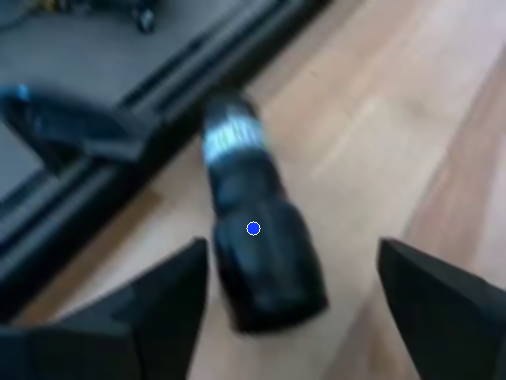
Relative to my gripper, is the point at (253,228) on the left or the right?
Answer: left
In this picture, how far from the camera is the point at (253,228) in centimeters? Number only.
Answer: 11
